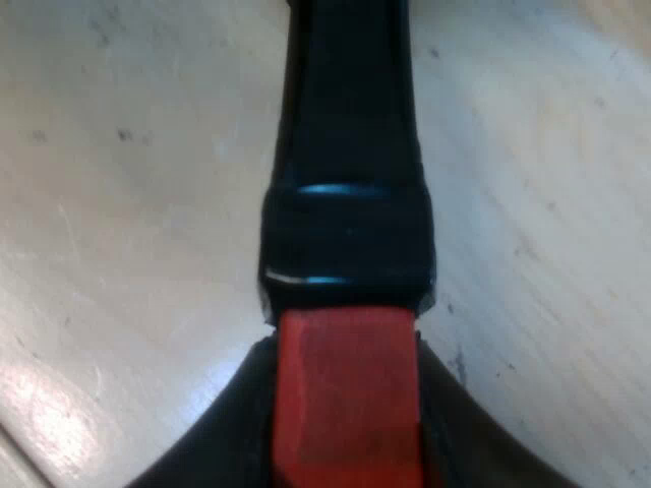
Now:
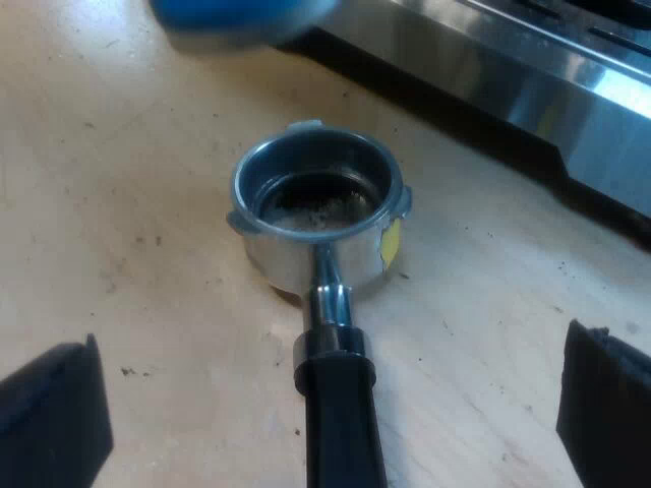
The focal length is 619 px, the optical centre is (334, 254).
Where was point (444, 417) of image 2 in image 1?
[460, 209]
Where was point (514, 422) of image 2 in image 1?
[533, 220]
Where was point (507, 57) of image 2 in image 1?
out of view
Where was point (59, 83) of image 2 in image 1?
out of view
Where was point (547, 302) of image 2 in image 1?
[594, 92]
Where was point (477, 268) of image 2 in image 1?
[522, 46]
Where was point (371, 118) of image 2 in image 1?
out of view
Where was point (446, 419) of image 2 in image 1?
[461, 211]
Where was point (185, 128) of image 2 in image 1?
out of view
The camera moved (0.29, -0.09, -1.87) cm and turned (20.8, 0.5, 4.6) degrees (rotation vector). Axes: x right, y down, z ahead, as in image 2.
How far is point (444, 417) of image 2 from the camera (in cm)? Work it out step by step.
Same point in image 1: (460, 209)
Lens distortion: small
With the camera's turn undone = (460, 209) rotated by (-20.8, -0.5, -4.6) degrees = (464, 428)
Shift in x = 464 - 444 = 20 px
Pixels from centre = 464 - 334 = 130 px
Depth = (focal length · move right - pixels from centre · move ahead) / shift = (619 · 0.29 - 130 · (-1.87)) / 20 = (179.51 - (-243.1)) / 20 = 422.61 / 20 = 21.1 cm
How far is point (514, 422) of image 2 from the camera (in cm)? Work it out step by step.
Same point in image 1: (533, 220)
Lens distortion: small
With the camera's turn undone = (533, 220) rotated by (-20.8, -0.5, -4.6) degrees = (541, 434)
Shift in x = 541 - 514 = 27 px
Pixels from centre = 541 - 334 = 207 px
Depth = (focal length · move right - pixels from centre · move ahead) / shift = (619 · 0.29 - 207 · (-1.87)) / 27 = (179.51 - (-387.09)) / 27 = 566.6 / 27 = 21.0 cm
